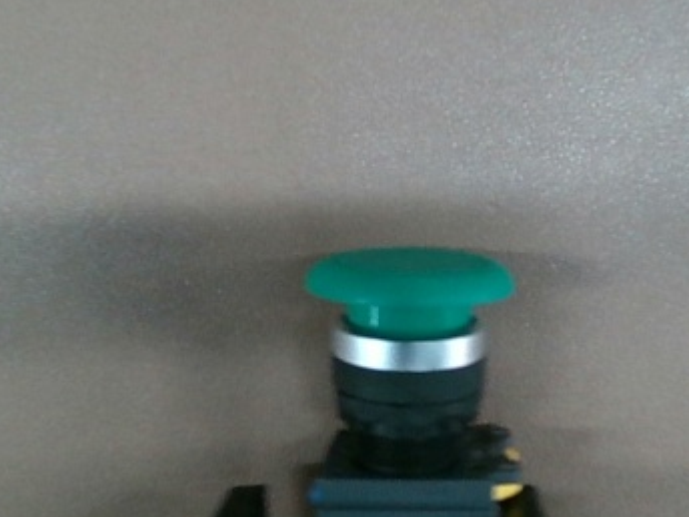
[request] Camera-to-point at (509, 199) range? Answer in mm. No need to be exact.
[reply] 155 mm
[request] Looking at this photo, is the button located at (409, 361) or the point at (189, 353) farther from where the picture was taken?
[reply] the point at (189, 353)
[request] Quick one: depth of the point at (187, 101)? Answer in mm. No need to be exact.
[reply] 163 mm
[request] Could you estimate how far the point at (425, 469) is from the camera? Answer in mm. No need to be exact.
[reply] 140 mm
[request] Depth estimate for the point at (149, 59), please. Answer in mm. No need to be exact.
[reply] 163 mm
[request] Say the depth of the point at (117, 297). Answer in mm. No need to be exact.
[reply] 168 mm
